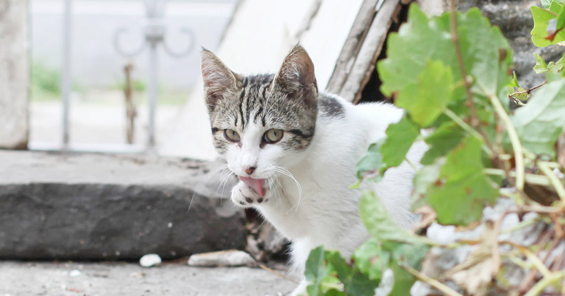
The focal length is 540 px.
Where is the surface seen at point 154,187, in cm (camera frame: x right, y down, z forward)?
(-58, 18, 243)

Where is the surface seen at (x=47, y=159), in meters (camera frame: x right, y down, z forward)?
(-1.33, 0.07, 3.03)

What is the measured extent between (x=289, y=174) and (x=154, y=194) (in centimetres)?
94

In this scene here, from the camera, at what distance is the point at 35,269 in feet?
7.51

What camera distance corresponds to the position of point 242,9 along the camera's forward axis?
4.36 meters

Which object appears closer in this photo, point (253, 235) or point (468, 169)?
point (468, 169)

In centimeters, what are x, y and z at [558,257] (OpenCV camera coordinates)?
(41, 16, 80)

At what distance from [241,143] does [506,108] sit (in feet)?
3.26

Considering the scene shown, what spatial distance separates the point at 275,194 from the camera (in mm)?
1813

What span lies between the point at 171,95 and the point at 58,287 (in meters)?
7.21

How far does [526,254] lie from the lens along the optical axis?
2.56 feet

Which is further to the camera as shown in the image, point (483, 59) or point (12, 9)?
point (12, 9)

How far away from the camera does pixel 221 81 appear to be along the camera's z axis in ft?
6.14

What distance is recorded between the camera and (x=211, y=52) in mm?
1804

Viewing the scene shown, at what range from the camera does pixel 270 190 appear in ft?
5.80

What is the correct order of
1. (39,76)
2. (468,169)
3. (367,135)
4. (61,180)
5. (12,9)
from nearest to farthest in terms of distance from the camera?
(468,169) → (367,135) → (61,180) → (12,9) → (39,76)

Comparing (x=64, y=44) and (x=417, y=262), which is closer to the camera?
(x=417, y=262)

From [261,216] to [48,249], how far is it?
97cm

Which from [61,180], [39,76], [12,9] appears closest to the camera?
[61,180]

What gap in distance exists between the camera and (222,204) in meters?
2.50

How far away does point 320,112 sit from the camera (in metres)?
1.81

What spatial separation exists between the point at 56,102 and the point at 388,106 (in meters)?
7.65

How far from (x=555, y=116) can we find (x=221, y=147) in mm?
1164
